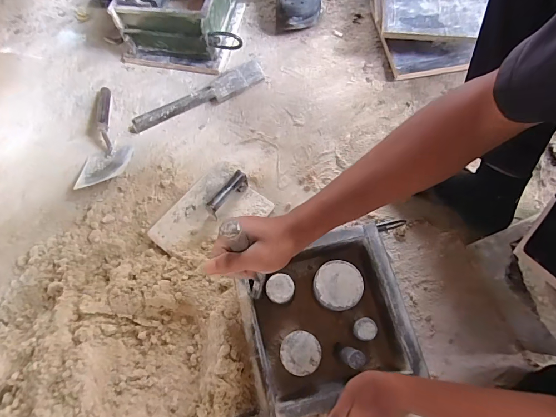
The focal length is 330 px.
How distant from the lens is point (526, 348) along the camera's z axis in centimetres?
55.6

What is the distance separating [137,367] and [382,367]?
0.40m

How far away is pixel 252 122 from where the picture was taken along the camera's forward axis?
76.3 cm

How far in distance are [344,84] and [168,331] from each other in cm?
65.0

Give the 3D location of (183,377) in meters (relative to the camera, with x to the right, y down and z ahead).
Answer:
(-0.159, 0.284, 0.547)

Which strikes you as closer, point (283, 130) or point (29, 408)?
point (29, 408)

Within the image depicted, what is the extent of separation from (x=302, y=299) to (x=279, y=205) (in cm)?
20.3

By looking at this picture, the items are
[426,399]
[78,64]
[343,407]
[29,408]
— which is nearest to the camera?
[426,399]

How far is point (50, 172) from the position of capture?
73.1 centimetres

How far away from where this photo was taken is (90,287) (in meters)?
0.60

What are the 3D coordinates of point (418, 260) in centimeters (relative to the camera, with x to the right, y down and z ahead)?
(27.0, 10.0, 62.8)

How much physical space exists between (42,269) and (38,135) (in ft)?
1.04

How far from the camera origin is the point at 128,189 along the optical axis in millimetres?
710

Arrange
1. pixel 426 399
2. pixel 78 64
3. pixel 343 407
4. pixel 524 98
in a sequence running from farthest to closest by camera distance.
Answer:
pixel 78 64 > pixel 343 407 > pixel 426 399 > pixel 524 98

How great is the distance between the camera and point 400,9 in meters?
0.73

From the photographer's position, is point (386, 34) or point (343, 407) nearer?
point (343, 407)

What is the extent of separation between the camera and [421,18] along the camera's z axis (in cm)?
71.9

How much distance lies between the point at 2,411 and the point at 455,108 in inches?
30.92

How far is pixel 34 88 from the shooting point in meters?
0.79

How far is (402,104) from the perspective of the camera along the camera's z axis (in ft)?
2.45

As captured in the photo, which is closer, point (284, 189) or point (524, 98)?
point (524, 98)

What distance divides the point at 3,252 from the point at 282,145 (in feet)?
2.05

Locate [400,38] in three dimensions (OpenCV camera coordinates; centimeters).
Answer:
(27.2, -37.9, 72.8)
